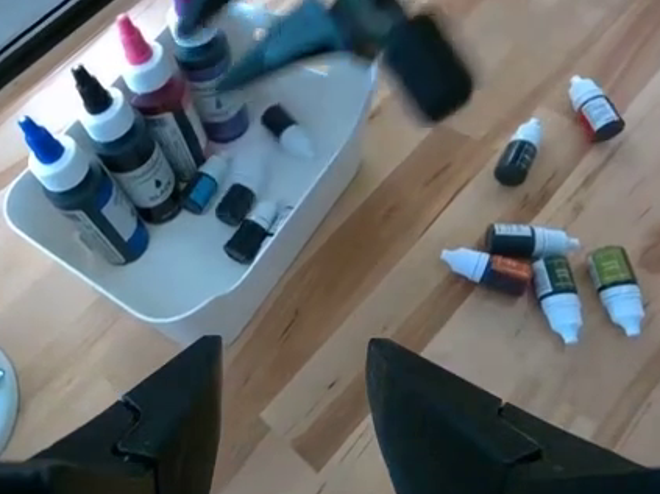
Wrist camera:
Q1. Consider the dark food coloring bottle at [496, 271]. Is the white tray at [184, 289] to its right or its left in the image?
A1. Left.

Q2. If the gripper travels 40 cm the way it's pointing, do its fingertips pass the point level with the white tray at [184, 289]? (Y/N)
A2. Y.

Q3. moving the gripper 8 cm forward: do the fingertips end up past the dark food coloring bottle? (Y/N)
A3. N.

